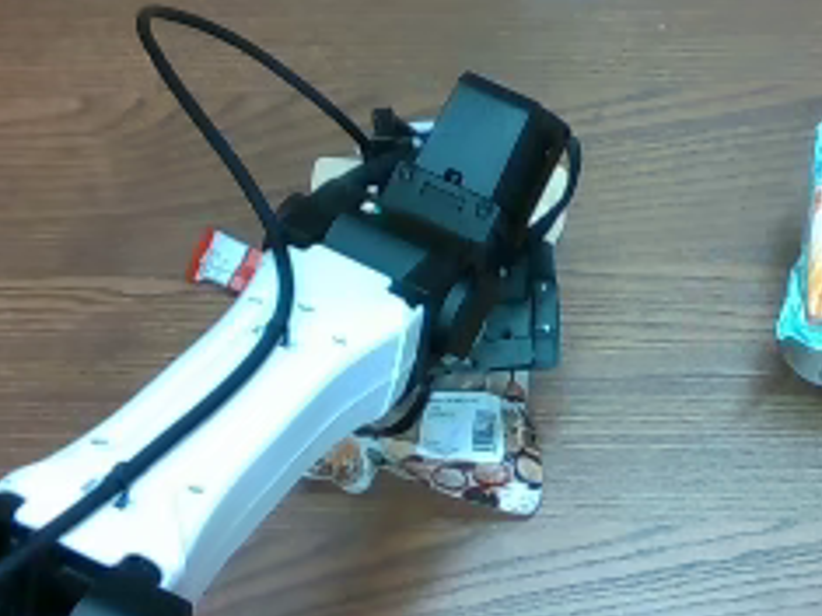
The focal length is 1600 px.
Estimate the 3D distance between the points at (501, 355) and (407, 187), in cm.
14.4
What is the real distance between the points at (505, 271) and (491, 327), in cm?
2.9
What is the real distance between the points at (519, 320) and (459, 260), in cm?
18.3
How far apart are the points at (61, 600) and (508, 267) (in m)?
0.37
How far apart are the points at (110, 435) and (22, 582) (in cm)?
5.2
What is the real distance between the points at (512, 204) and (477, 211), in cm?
2.9
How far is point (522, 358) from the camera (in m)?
0.80
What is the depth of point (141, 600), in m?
0.44
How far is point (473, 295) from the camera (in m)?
0.63
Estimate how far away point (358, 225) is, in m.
0.61
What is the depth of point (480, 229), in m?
0.67
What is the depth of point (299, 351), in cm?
54.7
